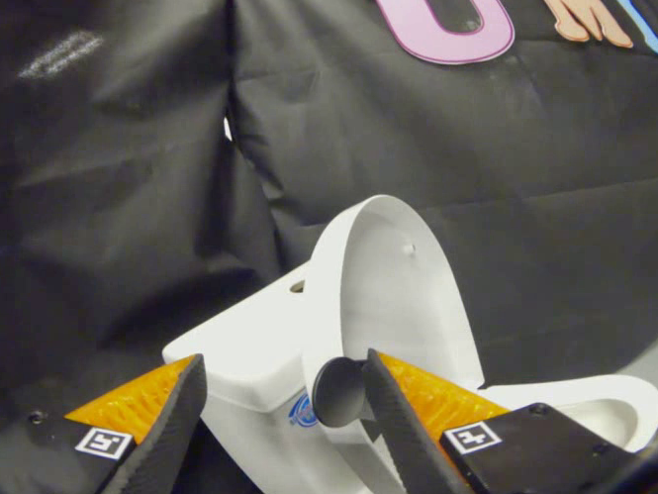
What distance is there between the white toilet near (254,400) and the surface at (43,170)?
35.9 centimetres
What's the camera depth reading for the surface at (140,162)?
36.0 centimetres
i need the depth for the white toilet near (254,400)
17.5 centimetres
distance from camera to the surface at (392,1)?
46.9 centimetres
